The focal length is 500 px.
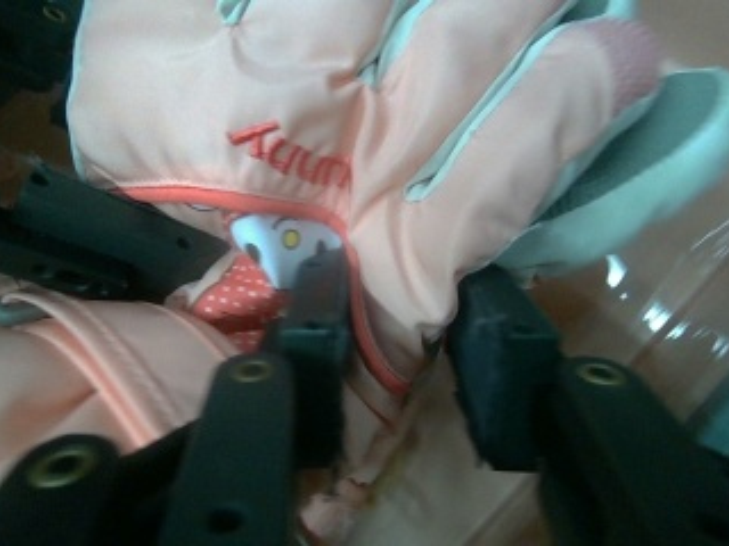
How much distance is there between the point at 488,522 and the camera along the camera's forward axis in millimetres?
145

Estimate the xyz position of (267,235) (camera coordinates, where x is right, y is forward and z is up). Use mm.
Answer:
(-20, 99, 8)

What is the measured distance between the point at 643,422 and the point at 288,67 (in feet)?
0.254

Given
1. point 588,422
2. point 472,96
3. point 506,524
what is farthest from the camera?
point 506,524

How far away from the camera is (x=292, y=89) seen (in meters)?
0.088

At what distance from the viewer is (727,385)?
0.142 metres

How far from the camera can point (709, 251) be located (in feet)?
0.508

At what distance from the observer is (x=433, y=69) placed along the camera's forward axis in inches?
3.26

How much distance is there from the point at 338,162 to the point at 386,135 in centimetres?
1.1

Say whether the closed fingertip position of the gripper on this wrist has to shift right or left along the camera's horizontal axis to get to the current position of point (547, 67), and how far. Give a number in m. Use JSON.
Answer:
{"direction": "right", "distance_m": 0.024}

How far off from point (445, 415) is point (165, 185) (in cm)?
10.8

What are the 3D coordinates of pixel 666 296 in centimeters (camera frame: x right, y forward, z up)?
(9.2, 15.4, -0.7)

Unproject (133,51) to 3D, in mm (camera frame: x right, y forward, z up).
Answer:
(-43, 89, 41)

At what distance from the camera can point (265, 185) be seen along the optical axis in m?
0.095

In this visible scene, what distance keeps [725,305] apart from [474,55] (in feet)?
0.396

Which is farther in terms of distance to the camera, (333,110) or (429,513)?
(429,513)

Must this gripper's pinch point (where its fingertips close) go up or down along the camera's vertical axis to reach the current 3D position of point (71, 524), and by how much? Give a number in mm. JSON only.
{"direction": "down", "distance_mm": 17}

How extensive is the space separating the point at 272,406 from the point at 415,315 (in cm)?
3.7

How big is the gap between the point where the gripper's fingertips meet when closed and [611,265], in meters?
0.089

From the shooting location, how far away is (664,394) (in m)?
0.146

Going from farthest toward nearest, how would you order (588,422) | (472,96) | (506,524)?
1. (506,524)
2. (472,96)
3. (588,422)

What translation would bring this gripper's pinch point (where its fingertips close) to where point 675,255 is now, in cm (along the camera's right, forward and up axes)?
(9.2, 4.4, 1.2)

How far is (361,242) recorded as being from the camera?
9.6cm

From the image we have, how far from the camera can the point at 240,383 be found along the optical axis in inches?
2.56

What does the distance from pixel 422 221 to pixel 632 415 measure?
44mm

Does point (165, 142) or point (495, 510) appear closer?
point (165, 142)

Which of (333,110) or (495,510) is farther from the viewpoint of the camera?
(495,510)
